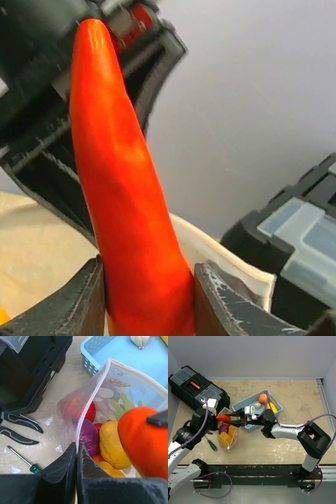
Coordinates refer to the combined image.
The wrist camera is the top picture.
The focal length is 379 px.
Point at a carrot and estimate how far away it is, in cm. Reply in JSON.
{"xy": [117, 152], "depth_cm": 11.7}
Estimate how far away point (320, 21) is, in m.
0.533
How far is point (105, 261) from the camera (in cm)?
12.5
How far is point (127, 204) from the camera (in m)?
0.118
